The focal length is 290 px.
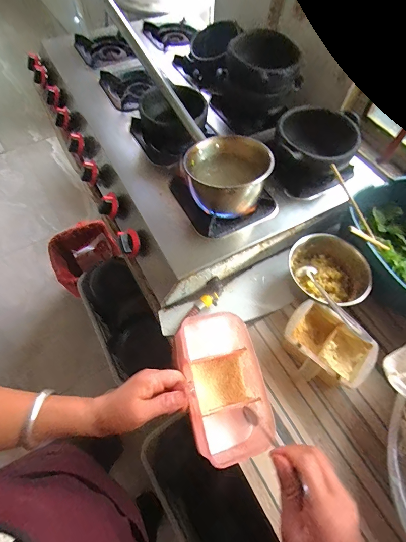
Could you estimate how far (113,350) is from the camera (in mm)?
910

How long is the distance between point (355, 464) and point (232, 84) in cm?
81.2

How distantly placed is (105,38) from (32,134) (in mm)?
1399

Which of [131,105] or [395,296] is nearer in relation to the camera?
[395,296]

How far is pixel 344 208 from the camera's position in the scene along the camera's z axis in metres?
0.61

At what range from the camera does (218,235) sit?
557 millimetres

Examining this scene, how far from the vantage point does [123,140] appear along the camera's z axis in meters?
0.70

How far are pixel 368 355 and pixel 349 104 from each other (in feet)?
2.04

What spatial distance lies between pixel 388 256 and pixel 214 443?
1.655 feet

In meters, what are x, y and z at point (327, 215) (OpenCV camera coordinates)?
(0.264, -0.118, 0.611)

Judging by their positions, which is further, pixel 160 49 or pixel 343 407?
pixel 160 49

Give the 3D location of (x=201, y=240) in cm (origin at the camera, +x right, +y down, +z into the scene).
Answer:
(-0.3, -5.9, 56.1)

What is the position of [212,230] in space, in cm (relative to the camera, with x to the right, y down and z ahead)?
(1.9, -7.9, 55.9)

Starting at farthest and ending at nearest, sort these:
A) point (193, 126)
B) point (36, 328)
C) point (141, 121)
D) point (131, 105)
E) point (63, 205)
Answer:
point (63, 205) > point (36, 328) > point (131, 105) > point (141, 121) > point (193, 126)

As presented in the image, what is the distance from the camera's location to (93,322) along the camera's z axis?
94.3cm

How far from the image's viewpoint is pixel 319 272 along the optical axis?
59.4cm

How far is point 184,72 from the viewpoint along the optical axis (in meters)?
0.85

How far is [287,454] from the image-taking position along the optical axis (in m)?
0.27

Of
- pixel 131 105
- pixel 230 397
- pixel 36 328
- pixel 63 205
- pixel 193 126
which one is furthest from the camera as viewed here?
pixel 63 205

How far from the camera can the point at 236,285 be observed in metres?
0.62

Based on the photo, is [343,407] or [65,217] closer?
[343,407]

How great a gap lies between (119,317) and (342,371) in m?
0.66

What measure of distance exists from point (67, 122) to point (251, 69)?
487 mm
